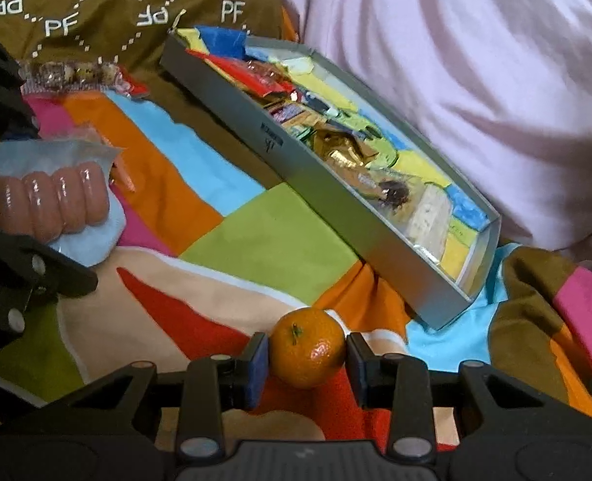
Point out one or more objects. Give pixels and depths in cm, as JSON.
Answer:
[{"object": "mandarin", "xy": [307, 348], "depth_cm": 13.1}, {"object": "sausage pack", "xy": [54, 201], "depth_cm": 13.0}]

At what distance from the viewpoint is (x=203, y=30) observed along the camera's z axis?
0.315m

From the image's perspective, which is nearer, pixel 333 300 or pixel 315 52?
pixel 333 300

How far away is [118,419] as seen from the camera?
60mm

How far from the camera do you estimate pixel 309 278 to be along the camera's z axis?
0.733 ft

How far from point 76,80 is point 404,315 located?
0.967ft

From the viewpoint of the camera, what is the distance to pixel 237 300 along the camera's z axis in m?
0.204

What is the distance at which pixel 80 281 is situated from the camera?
0.443 feet

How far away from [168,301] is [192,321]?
0.056 feet

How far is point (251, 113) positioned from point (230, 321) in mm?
152

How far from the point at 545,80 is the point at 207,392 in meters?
0.561

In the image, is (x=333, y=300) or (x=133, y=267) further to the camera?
(x=333, y=300)

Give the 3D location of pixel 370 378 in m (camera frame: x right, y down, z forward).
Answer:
(0.021, 0.040, 0.097)

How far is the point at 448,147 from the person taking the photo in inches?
16.69

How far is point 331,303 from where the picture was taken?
0.219m

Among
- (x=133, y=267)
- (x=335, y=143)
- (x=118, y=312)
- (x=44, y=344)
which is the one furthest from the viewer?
(x=335, y=143)

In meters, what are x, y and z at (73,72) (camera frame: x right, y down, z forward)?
(-0.168, -0.127, 0.213)

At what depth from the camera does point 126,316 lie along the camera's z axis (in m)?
0.158
